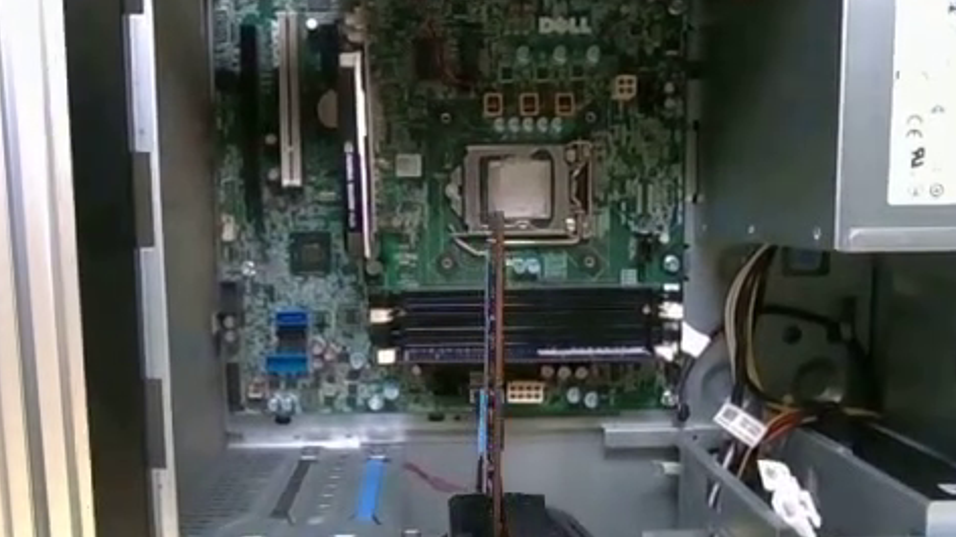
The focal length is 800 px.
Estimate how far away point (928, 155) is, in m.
0.276
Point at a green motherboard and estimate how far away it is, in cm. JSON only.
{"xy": [527, 100], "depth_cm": 41.0}
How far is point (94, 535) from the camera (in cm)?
27.9
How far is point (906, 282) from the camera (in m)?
0.397
